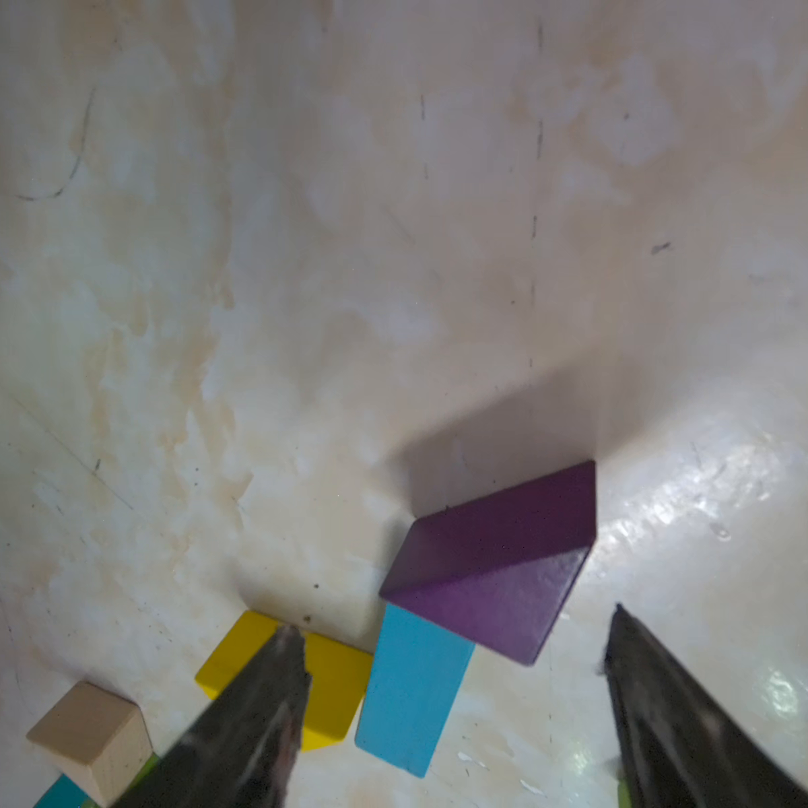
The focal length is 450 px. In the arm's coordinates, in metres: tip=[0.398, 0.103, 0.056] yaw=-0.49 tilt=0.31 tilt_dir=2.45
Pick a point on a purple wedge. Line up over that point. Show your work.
Purple wedge: at (489, 567)
Spot straight below the gripper: (480, 594)
Offset right in the picture: about 0.001 m
Offset up in the picture: about 0.006 m
Picture right, in the arm's axes = (cos(yaw), sin(yaw)) = (cos(-0.49), sin(-0.49)) = (0.882, -0.471)
Picture up, in the arm's axes = (-sin(yaw), cos(yaw)) = (0.471, 0.882)
Move = offset right * picture right + offset up * picture up = 0.001 * (0.882, -0.471) + 0.006 * (0.471, 0.882) = (0.004, 0.005) m
Goal = tip + move = (0.398, 0.103) + (0.004, 0.005) = (0.402, 0.108) m
Length of the move = sqrt(0.004^2 + 0.005^2) = 0.006 m
Already lined up (within 0.02 m)? 0.006 < 0.02, so yes
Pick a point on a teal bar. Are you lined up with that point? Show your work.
Teal bar: at (414, 688)
Spot straight below the gripper: (480, 594)
Offset right in the picture: about -0.025 m
Offset up in the picture: about -0.061 m
Picture right, in the arm's axes = (cos(yaw), sin(yaw)) = (cos(-0.49), sin(-0.49)) = (0.882, -0.471)
Picture up, in the arm's axes = (-sin(yaw), cos(yaw)) = (0.471, 0.882)
Move = offset right * picture right + offset up * picture up = -0.025 * (0.882, -0.471) + (-0.061) * (0.471, 0.882) = (-0.051, -0.042) m
Goal = tip + move = (0.398, 0.103) + (-0.051, -0.042) = (0.347, 0.061) m
Length of the move = sqrt((-0.051)^2 + (-0.042)^2) = 0.066 m
Lined up (within 0.02 m)? 0.066 >= 0.02, so no
